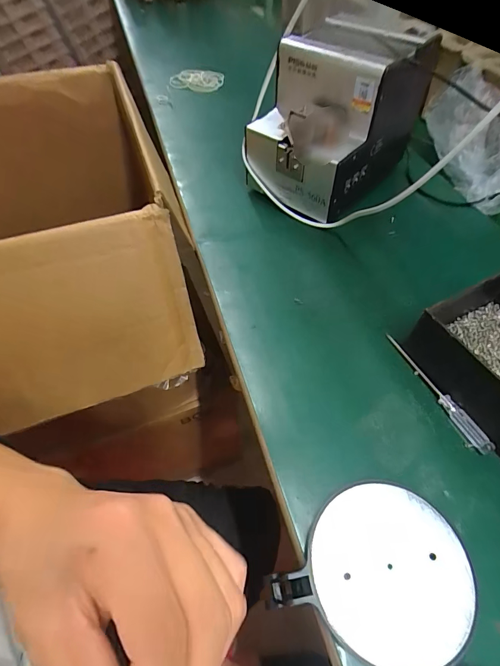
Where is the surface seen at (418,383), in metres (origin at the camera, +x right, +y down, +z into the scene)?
(0.141, 0.042, 0.300)

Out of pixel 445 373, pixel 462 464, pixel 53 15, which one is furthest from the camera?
pixel 53 15

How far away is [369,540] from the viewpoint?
0.752 ft

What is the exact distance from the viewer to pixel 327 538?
22.9 cm

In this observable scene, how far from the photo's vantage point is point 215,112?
0.678m

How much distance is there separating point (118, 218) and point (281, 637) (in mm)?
868

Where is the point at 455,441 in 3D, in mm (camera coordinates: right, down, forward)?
(156, 83, 273)

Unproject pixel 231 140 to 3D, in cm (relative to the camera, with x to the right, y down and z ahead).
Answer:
(-3.9, -40.4, 75.5)

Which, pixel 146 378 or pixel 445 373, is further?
pixel 146 378

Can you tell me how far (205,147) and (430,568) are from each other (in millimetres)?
834

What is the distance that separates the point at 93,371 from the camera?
376 mm

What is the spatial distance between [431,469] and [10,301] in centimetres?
38.0

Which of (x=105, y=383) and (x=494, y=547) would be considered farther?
(x=105, y=383)

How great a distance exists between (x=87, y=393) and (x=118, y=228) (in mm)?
177

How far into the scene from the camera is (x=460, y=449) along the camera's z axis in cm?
27.0

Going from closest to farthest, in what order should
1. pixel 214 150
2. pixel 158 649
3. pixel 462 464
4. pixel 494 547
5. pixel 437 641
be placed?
1. pixel 158 649
2. pixel 437 641
3. pixel 494 547
4. pixel 462 464
5. pixel 214 150

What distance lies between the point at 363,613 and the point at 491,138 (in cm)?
49.5

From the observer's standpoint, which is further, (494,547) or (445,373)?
(445,373)

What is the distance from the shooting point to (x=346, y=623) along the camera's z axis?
20.4 cm

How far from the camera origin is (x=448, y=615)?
205mm

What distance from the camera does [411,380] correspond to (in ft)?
0.989

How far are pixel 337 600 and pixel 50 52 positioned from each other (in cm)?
197.4

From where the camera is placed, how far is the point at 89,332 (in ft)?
1.189
